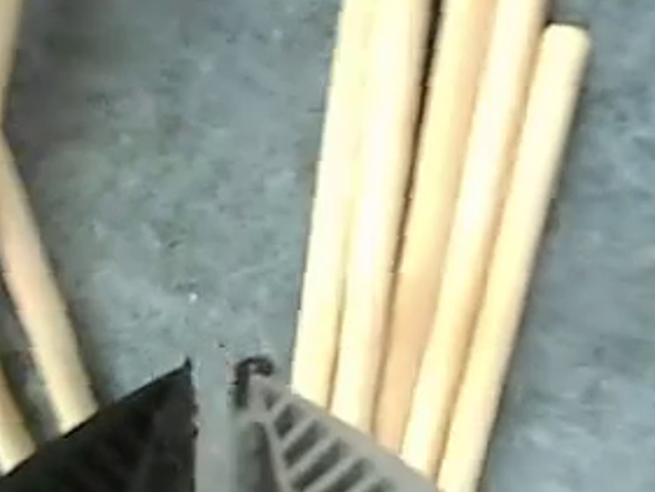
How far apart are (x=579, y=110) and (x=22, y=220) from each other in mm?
74

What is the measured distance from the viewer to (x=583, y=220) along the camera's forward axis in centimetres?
14.0

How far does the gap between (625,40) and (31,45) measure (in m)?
0.07

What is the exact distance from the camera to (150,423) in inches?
4.76

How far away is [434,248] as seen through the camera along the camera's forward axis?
13.8 centimetres

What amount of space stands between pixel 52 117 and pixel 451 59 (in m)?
0.05

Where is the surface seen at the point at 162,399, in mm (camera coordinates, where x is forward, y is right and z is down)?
(124, -20, 18)

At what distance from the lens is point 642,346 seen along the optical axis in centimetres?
14.8

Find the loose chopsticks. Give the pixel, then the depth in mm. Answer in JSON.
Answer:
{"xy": [388, 141], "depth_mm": 132}

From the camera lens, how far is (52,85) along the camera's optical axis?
0.13 m

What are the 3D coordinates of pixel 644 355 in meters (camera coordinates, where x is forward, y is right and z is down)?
(0.148, 0.043, 0.015)

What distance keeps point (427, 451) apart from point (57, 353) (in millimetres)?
54

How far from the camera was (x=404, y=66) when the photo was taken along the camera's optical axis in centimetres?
12.7

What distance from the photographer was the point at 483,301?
142 millimetres

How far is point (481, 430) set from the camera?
0.15m
